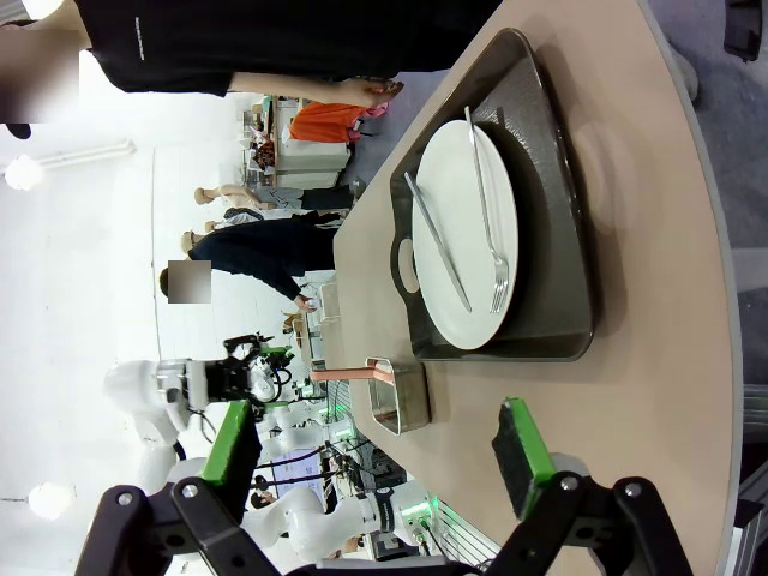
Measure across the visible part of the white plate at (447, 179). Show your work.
Actual size ≈ 25.2 cm
Opposite edges: (465, 123), (465, 348)
Size in the image = 348 − 123 = 225 px
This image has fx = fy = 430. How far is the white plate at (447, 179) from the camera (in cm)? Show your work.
Distance = focal length × actual size ÷ size in the image = 430 × 25.2 ÷ 225 = 48.2 cm
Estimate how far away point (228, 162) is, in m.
4.36
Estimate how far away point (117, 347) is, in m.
3.94
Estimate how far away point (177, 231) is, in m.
4.18
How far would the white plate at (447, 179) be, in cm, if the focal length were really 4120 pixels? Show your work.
Distance = focal length × actual size ÷ size in the image = 4120 × 25.2 ÷ 225 = 461.4 cm
